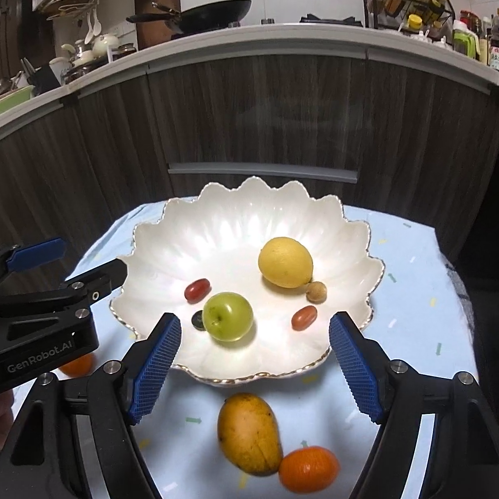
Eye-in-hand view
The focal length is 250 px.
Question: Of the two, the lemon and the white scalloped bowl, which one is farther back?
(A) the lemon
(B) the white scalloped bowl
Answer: B

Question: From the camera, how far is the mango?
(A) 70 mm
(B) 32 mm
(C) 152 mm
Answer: C

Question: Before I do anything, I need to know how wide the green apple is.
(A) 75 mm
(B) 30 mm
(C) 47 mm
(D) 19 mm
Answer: C

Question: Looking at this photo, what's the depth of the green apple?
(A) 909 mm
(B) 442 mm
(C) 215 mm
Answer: C

